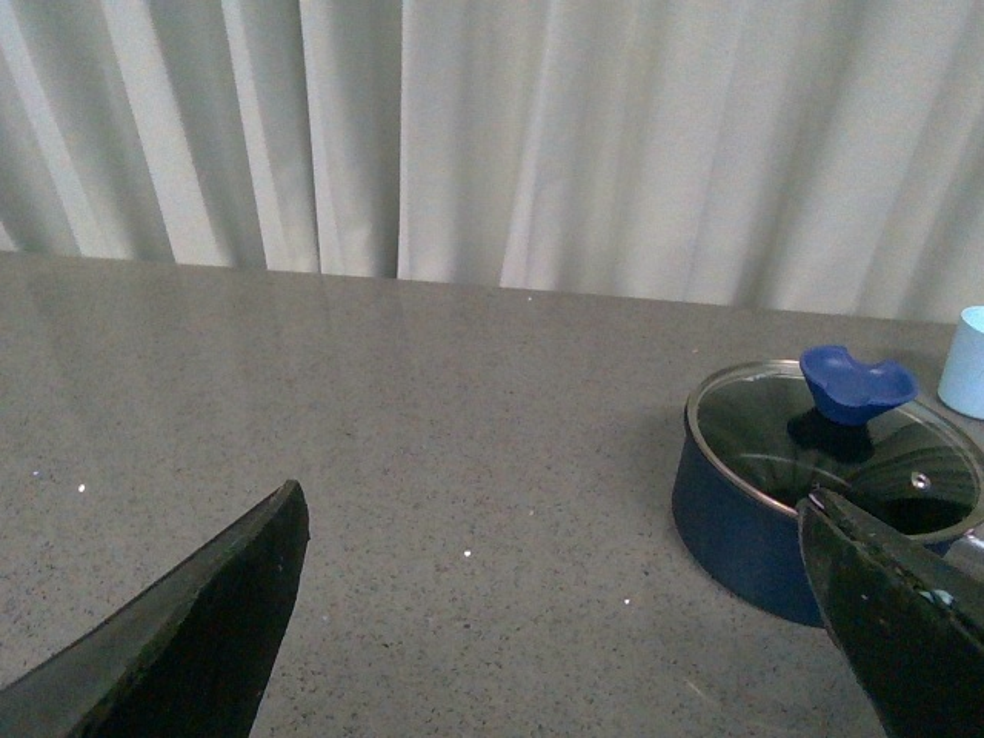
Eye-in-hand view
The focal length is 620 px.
**The pot at [754, 531] sideways from the fingers: how far? Use a full sentence.**
To line the gripper up with the pot at [754, 531], it needs to move 5.4 inches to the right.

**wrist camera vertical offset from the gripper axis to the pot at [754, 531]
Use a full sentence.**
In the wrist camera image, the vertical offset of the pot at [754, 531] from the gripper's pointing line is 6.8 inches down.

**How far does the hand have to reach forward to get level with the pot at [754, 531]? Use a full sentence.**
Along the gripper's pointing direction, the pot at [754, 531] lies ahead of the fingertips by 6.8 inches.

